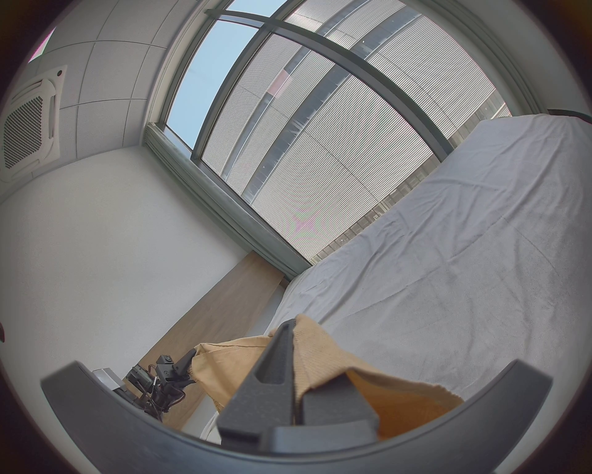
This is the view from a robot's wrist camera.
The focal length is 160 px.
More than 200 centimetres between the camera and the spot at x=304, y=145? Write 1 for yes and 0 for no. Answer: 0
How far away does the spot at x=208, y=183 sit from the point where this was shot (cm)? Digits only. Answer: 131.7
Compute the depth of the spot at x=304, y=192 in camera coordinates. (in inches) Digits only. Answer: 49.4
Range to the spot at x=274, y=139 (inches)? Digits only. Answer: 45.4
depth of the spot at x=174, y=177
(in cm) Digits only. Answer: 144.3
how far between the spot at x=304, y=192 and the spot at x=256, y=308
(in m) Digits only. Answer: 0.975
